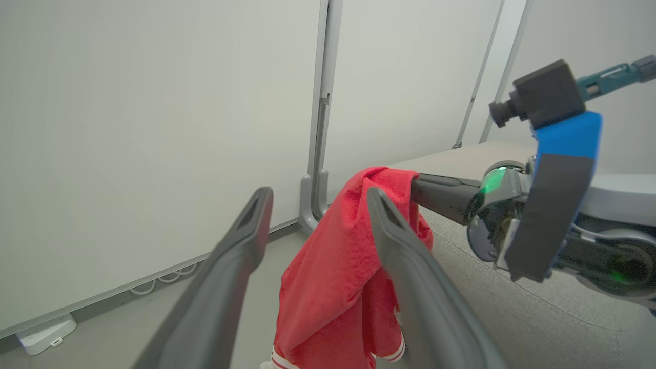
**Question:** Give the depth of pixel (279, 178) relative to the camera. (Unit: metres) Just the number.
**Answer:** 0.763

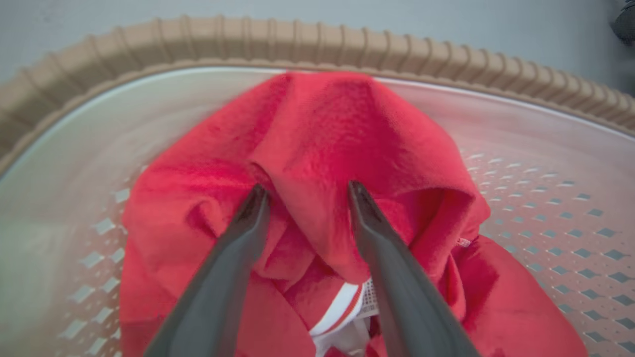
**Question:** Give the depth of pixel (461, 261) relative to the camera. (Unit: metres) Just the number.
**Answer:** 0.159

